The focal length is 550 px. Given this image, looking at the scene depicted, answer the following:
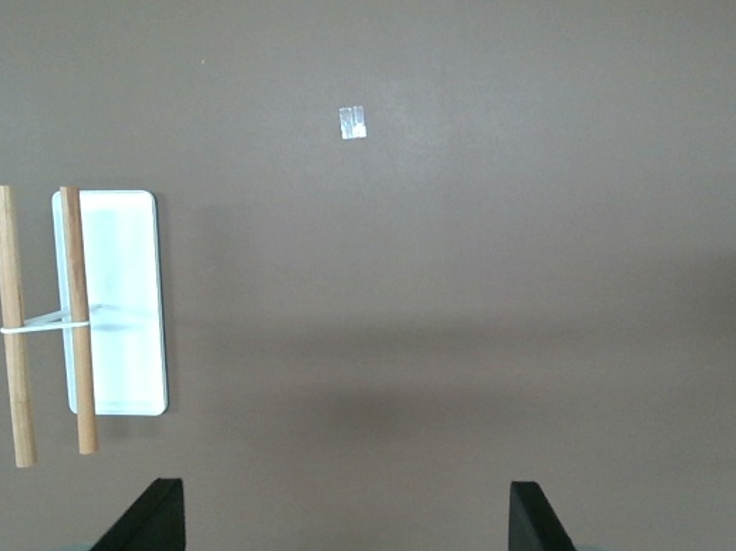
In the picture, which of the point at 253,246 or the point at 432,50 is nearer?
the point at 432,50

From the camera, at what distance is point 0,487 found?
0.628 m

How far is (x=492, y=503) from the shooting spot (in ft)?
1.946

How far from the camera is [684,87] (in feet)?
1.738

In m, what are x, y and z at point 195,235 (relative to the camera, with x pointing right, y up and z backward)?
(-0.180, 0.042, -0.579)

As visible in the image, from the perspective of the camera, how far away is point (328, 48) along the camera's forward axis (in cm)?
54.8

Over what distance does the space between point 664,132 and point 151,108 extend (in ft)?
1.692

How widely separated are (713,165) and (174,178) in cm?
54.6

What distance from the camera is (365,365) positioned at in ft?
1.916

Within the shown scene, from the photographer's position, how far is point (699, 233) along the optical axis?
545mm

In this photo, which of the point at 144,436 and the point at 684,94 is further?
the point at 144,436

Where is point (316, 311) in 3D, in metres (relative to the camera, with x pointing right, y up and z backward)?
(-0.054, -0.038, -0.581)

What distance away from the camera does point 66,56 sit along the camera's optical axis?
0.567 m

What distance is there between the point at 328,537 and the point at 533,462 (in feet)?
0.792

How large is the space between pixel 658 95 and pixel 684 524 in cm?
45.5

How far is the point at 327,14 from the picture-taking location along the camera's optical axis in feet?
1.786

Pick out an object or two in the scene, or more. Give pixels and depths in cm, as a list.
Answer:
- white tray (118, 303): 58.8 cm
